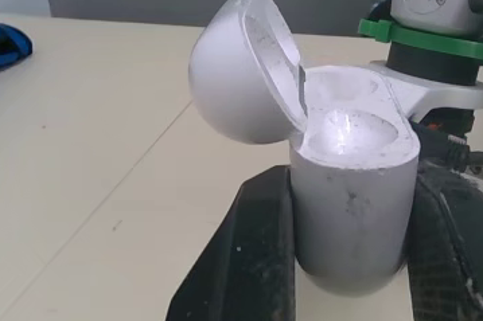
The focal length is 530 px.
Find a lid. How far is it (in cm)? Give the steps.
Pixel: (246, 75)
Edge pixels: (218, 10), (273, 142)
Apparent size = √((273 − 218)² + (142 − 10)²) = 143 px
Physical size ≈ 2.4 cm
Depth = focal length × physical size ÷ apparent size = 530 × 2.4 ÷ 143 = 8.9 cm
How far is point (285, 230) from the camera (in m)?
0.074
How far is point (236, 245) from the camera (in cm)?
7.0
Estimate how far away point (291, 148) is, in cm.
8.4
